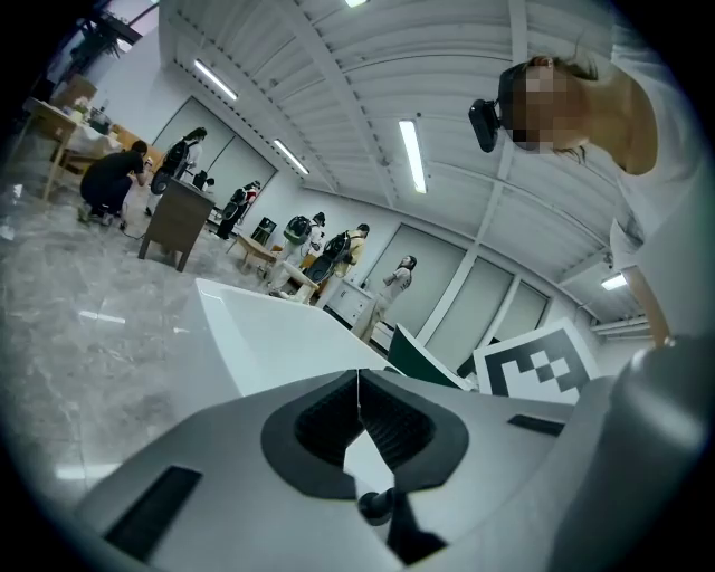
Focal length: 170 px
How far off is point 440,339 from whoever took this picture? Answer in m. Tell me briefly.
Close to 2.82 m.
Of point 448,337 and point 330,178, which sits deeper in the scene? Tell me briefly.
It would be point 330,178.
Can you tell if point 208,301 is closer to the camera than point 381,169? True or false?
True
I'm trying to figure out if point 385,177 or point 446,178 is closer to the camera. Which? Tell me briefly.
Pretty sure it's point 446,178.
